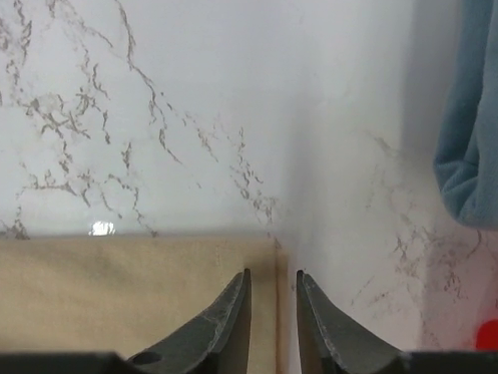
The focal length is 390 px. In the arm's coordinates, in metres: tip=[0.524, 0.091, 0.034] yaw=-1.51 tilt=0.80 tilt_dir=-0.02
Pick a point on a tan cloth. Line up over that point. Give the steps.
Tan cloth: pixel (89, 293)
Going straight down, the gripper lands at: (269, 274)
Error right in the image ≈ -0.076 m
Error up in the image ≈ -0.007 m
Image right, in the arm's axes = (cos(yaw), sin(yaw)) = (cos(-1.51), sin(-1.51)) = (0.061, -0.998)
Image up, in the arm's axes = (-sin(yaw), cos(yaw)) = (0.998, 0.061)
Move = error right · image right + error up · image up = -0.076 · (0.061, -0.998) + (-0.007) · (0.998, 0.061) = (-0.012, 0.075) m
Goal = tip + move = (0.524, 0.091) + (-0.012, 0.075) = (0.512, 0.166) m
Length of the move = √((-0.012)² + 0.075²) = 0.076 m
Lined up already (within 0.02 m)? 0.076 ≥ 0.02, so no
